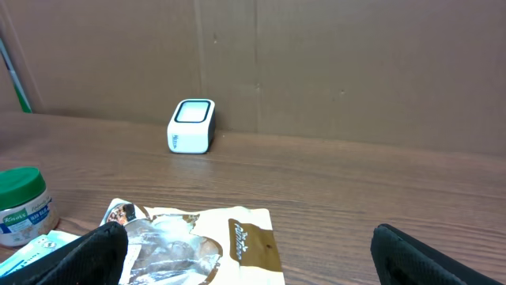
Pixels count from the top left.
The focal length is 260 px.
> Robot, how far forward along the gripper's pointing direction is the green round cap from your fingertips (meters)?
Roughly 0.20 m.
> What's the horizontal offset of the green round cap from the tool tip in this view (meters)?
0.29 m left or so.
